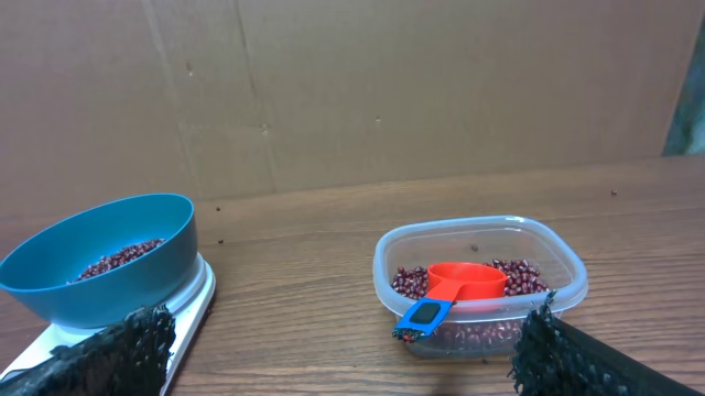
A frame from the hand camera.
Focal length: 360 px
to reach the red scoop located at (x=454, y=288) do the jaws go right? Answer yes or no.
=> yes
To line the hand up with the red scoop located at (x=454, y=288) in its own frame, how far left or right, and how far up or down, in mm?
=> It's 75 mm to the right and 97 mm down in the gripper's frame.
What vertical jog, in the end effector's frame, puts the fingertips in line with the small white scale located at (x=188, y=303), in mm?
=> You'd move 172 mm down.
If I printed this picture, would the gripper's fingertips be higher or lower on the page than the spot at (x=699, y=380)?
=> In the picture, the gripper's fingertips appear higher than the spot at (x=699, y=380).
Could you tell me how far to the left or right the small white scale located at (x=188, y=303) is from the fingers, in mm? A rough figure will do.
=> 161 mm to the left, roughly.
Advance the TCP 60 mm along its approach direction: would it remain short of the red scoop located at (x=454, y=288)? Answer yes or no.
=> yes
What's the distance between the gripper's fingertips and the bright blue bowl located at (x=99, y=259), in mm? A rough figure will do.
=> My estimate: 421 mm.
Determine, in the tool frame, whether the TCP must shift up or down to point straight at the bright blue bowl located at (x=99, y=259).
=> It's down.
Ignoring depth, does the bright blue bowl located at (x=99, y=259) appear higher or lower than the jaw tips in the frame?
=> The bright blue bowl located at (x=99, y=259) is higher in the frame.
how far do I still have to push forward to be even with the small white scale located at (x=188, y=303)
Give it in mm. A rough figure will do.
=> It's 205 mm.
